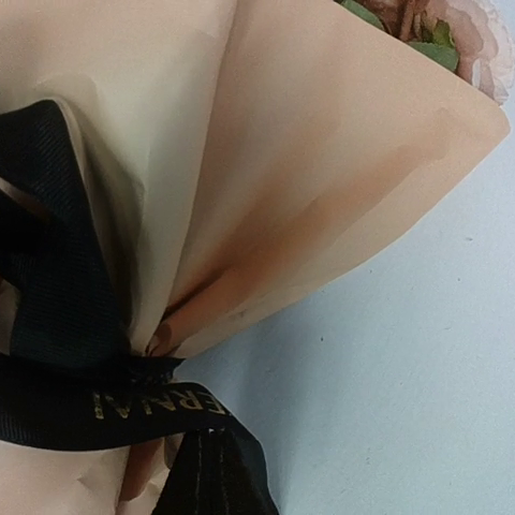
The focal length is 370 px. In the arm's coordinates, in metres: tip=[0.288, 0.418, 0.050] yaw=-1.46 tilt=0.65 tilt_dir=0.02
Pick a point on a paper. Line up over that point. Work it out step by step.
Paper: pixel (302, 161)
Where the gripper would land: (216, 443)
Gap right in the picture: about 0.031 m
Gap up in the picture: about 0.087 m
Picture right, in the arm's axes = (cos(yaw), sin(yaw)) = (cos(-1.46), sin(-1.46)) = (0.111, -0.994)
Picture up, in the arm's axes = (-sin(yaw), cos(yaw)) = (0.994, 0.111)
Move = gap right * picture right + gap up * picture up = 0.031 * (0.111, -0.994) + 0.087 * (0.994, 0.111) = (0.090, -0.021) m
Goal = tip + move = (0.288, 0.418) + (0.090, -0.021) = (0.378, 0.397) m
Length of the move = sqrt(0.090^2 + (-0.021)^2) = 0.092 m
Lined up to begin with (within 0.02 m)? 0.092 >= 0.02, so no
